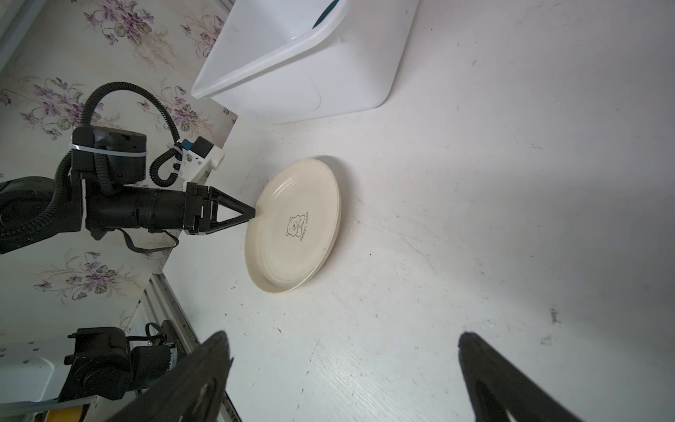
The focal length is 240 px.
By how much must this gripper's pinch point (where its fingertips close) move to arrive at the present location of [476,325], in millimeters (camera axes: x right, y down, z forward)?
(118, 43, 110)

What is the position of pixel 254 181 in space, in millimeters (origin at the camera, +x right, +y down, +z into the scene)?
(-182, -55, 504)

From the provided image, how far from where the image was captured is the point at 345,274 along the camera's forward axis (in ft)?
0.973

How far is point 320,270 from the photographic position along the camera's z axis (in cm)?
32.1

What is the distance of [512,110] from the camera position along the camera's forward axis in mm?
249

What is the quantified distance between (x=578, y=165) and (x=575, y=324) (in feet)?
0.401

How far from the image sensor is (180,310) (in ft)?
1.673

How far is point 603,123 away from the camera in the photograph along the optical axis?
202 millimetres

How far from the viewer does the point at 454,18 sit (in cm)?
34.0

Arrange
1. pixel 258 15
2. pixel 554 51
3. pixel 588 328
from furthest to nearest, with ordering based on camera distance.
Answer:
1. pixel 258 15
2. pixel 554 51
3. pixel 588 328

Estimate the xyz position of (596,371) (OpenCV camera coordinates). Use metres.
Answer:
(0.174, 0.102, 0.159)

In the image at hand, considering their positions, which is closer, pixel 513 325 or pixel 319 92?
pixel 513 325

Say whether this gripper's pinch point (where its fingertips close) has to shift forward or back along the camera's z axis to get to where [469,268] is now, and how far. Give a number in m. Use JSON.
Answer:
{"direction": "forward", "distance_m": 0.128}

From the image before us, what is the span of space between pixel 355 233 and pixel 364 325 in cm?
10.2

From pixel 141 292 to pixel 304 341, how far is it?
2.094 ft

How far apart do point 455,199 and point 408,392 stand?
0.180 meters

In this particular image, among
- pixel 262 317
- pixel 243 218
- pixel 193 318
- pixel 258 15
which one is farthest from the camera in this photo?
pixel 258 15

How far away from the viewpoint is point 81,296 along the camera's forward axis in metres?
0.582

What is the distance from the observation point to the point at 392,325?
0.245 metres

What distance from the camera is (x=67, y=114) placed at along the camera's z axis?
512mm

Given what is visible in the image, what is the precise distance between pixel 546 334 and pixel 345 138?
319 millimetres

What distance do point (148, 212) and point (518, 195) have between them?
17.71 inches

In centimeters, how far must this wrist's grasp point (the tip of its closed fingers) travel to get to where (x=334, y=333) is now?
20.3

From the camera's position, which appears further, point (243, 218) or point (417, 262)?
point (243, 218)

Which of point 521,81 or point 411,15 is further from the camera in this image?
point 411,15

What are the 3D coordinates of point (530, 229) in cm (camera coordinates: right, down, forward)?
(16.6, 1.6, 20.6)

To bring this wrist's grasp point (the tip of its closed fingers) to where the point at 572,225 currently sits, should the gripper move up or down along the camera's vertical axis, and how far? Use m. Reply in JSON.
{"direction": "up", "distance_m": 0.039}
